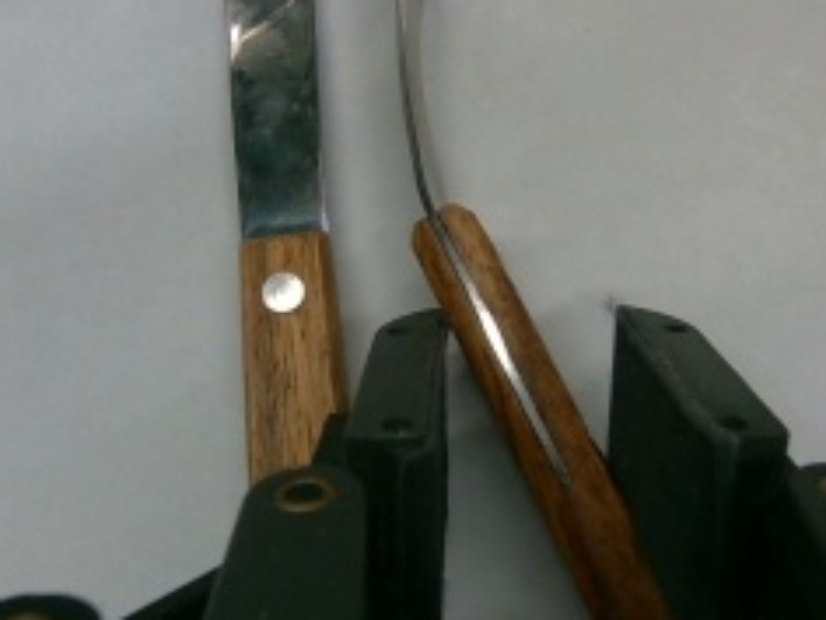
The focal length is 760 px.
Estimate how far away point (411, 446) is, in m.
0.068
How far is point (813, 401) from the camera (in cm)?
11.3
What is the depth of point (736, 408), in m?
0.071
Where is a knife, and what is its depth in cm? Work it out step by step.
Position in the image: (285, 267)
Opposite edges: (240, 190), (320, 186)
Span in pixels = sqrt((320 - 240)^2 + (190 - 186)^2) = 80 px
Actual span ≈ 1.2 cm
Depth = focal length * actual span / span in pixels = 760 * 1.2 / 80 = 11.4 cm
